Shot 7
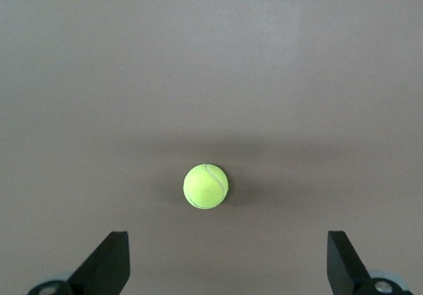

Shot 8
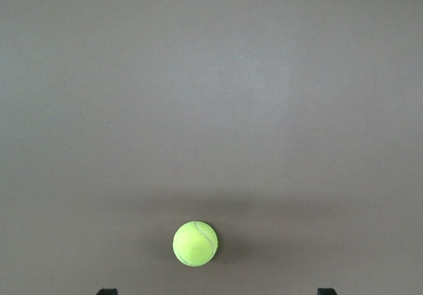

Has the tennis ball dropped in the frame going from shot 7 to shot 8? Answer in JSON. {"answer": "yes"}
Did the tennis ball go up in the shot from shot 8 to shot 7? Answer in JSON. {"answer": "yes"}
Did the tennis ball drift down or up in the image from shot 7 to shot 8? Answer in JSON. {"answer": "down"}
